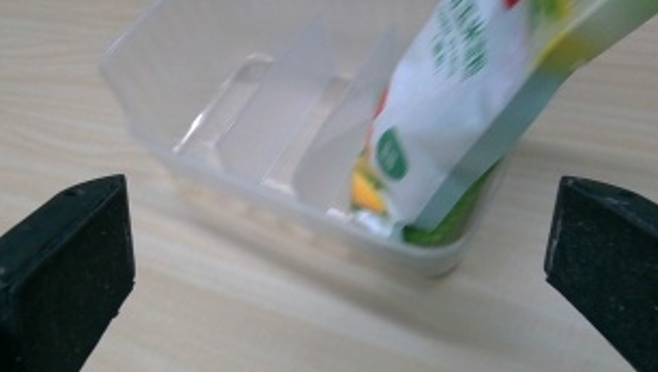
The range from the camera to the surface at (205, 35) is 34 cm.
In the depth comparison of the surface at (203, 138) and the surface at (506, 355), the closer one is the surface at (506, 355).
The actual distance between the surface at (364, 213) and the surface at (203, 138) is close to 16 cm.
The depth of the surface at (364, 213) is 24 cm.
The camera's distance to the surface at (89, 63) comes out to 42 cm.
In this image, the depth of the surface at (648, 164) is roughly 28 cm.
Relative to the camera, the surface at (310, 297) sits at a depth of 27 cm.
